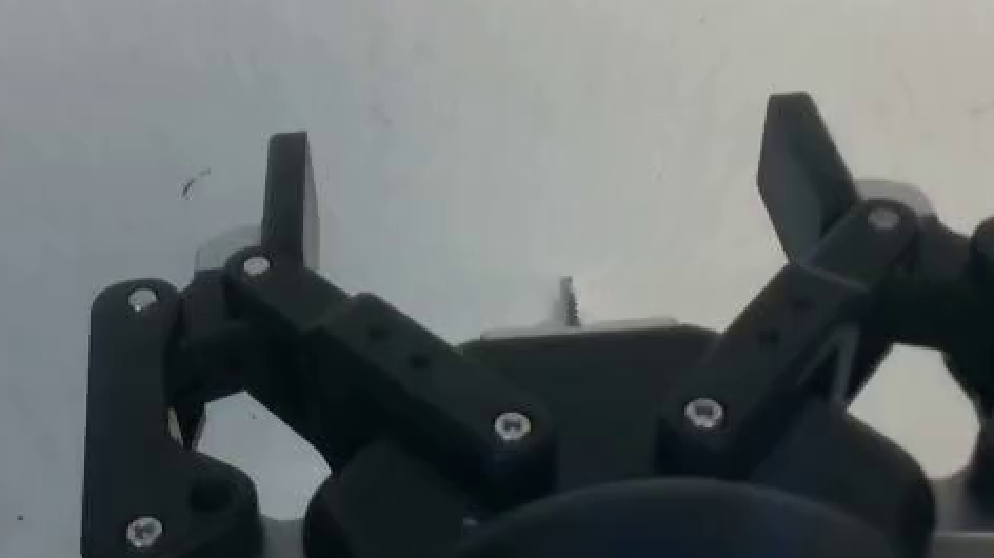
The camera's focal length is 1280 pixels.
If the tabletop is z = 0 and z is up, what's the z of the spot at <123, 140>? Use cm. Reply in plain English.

The spot at <123, 140> is 0.0 centimeters above the tabletop.

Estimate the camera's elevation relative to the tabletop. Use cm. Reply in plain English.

The lens's height over the tabletop is 42.1 centimeters.

